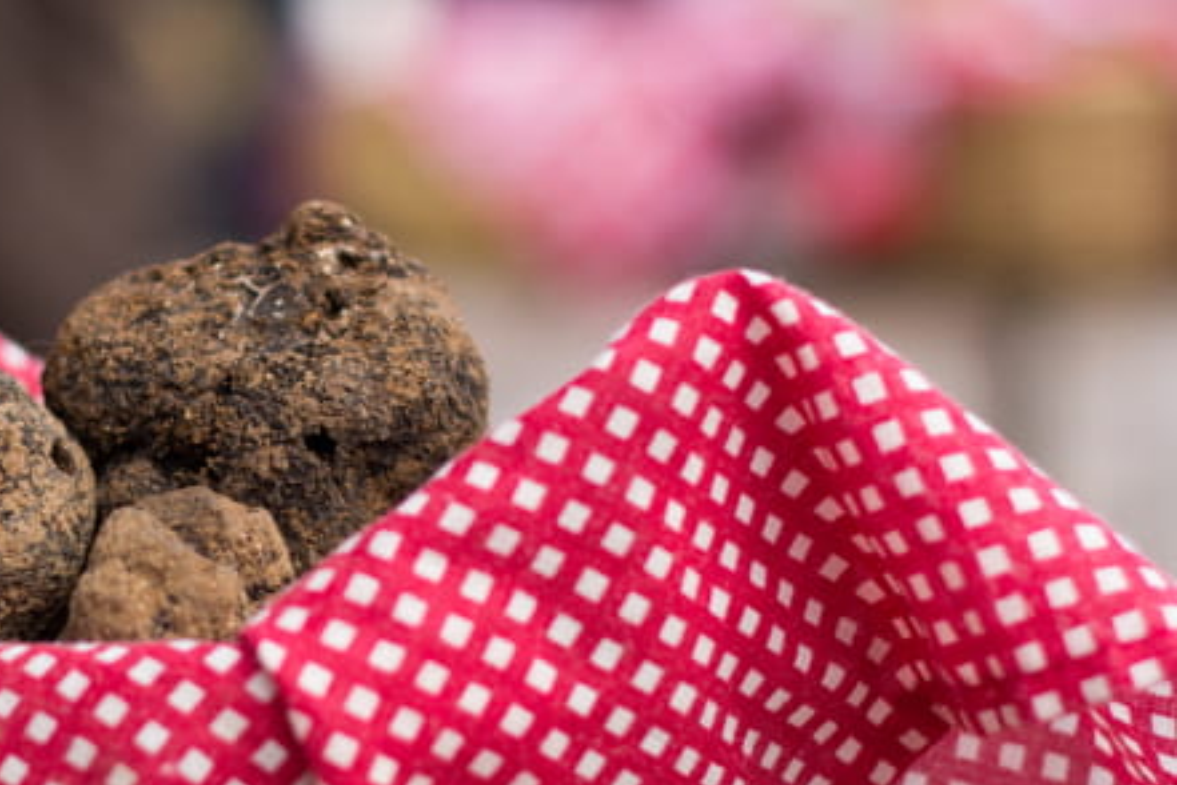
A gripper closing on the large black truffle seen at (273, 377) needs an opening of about 8.0 centimeters.
